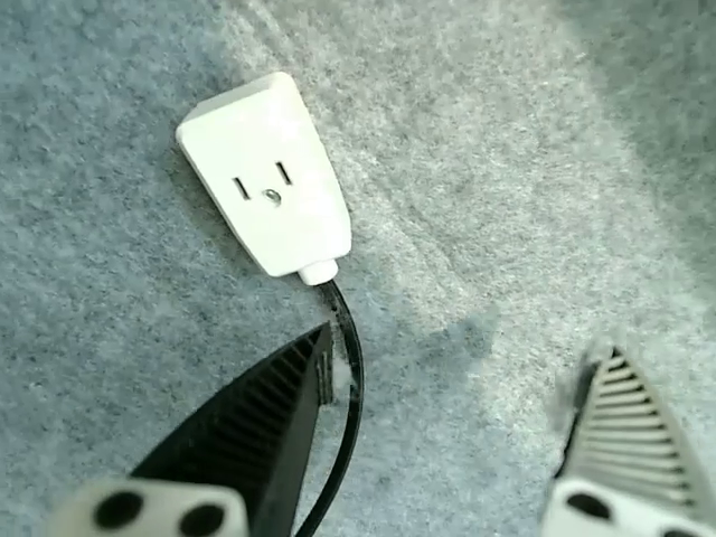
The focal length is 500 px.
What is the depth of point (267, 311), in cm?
16.7
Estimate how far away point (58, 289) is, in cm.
16.5
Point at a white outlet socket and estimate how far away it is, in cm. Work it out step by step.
Location: (265, 180)
Opposite edges: (226, 91), (318, 283)
Span in pixels = √((318 - 226)² + (283 - 91)²) = 213 px
Actual span ≈ 5.8 cm
Depth = focal length · actual span / span in pixels = 500 · 5.8 / 213 = 13.6 cm
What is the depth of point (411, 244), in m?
0.156
